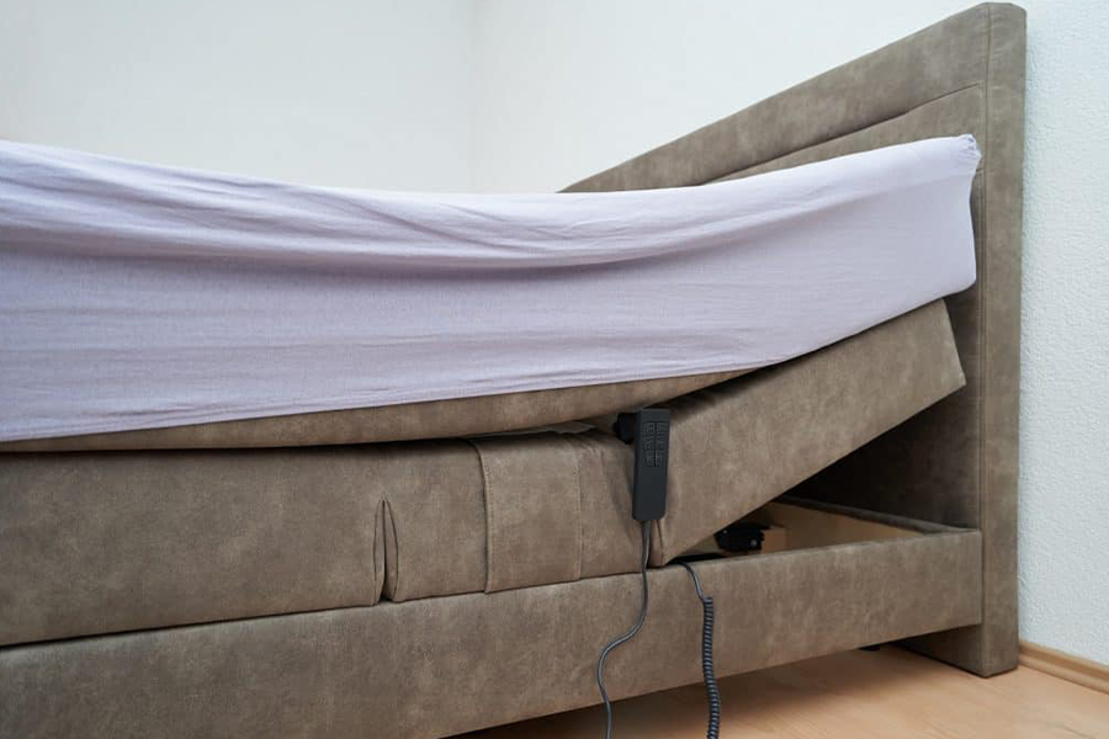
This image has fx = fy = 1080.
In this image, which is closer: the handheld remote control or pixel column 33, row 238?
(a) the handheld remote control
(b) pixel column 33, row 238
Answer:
(b) pixel column 33, row 238
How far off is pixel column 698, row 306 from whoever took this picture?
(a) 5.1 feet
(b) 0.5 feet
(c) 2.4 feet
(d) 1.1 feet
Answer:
(a) 5.1 feet
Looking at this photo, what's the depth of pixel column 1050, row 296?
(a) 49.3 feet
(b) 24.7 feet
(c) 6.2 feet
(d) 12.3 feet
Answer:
(c) 6.2 feet
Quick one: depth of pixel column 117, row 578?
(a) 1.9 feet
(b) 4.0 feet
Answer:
(b) 4.0 feet
